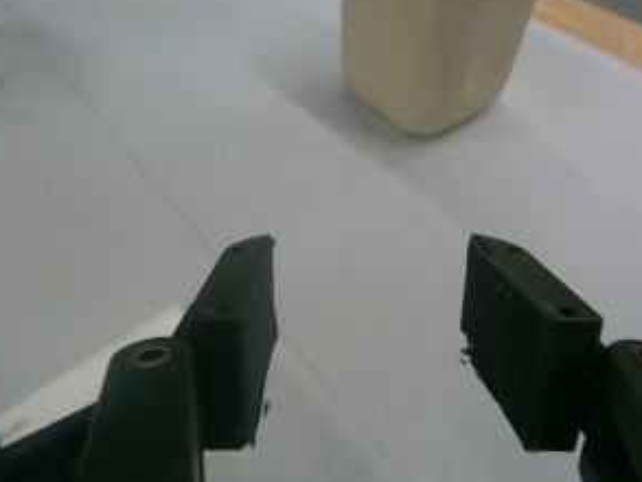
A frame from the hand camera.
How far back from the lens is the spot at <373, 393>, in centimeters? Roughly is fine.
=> Depth: 19 centimeters.
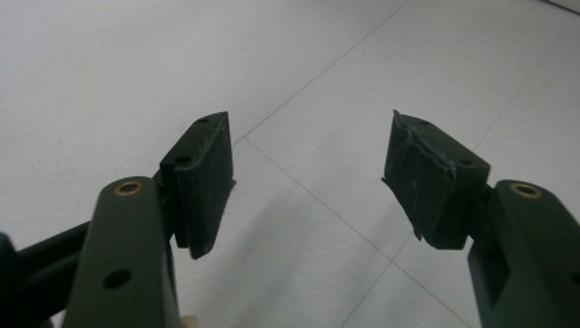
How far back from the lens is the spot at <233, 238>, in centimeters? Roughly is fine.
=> Depth: 13 centimeters.
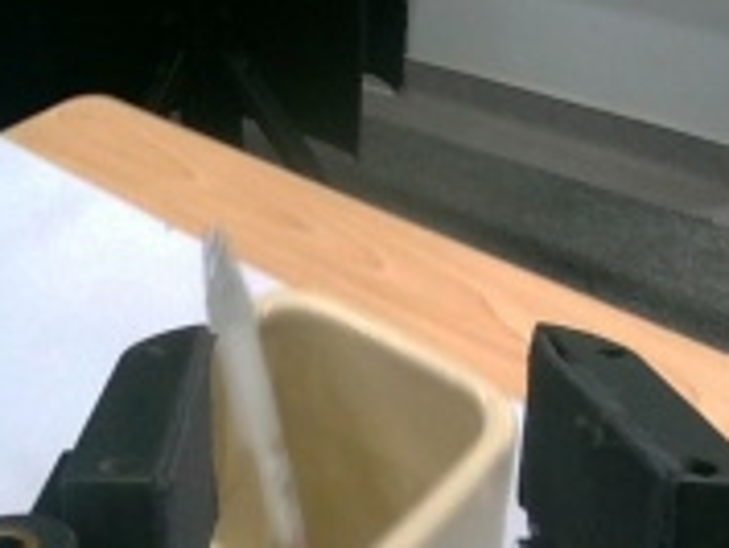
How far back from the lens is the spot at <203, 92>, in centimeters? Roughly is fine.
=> Depth: 152 centimeters.
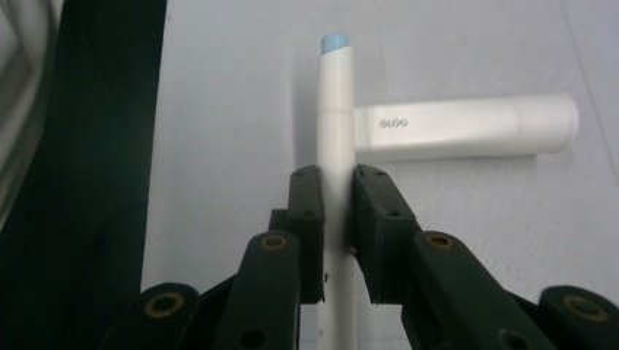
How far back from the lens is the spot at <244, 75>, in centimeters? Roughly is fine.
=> Depth: 15 centimeters.
